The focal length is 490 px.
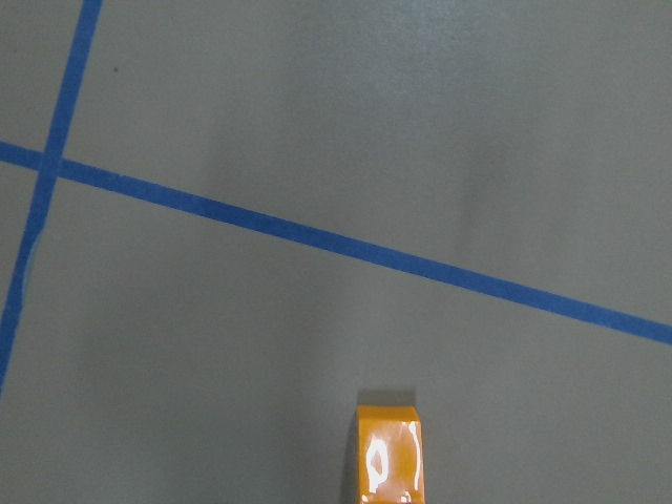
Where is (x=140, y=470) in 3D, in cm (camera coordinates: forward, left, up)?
(26.4, 10.7, -12.0)

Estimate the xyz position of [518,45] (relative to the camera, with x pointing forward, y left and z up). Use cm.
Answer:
(25.4, -9.5, 10.7)

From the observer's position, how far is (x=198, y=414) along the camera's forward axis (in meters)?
0.263

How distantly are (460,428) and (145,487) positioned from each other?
175 millimetres

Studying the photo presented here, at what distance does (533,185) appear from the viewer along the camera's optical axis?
25.8cm

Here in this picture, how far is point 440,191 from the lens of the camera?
258mm

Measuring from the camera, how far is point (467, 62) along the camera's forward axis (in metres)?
0.255

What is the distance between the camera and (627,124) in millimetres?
257

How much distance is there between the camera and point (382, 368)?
0.861 feet

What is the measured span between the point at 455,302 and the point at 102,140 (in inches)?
8.09

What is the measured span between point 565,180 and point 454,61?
0.086 m

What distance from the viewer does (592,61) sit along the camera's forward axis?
0.255 meters

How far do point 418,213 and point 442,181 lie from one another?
0.021 meters

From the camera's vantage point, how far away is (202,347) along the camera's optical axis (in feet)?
0.855

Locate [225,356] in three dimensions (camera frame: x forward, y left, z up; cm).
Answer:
(26.1, 6.0, -5.7)

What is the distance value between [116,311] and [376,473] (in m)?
0.158

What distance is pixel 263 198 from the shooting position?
0.257 metres

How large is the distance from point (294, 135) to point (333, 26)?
0.060 m
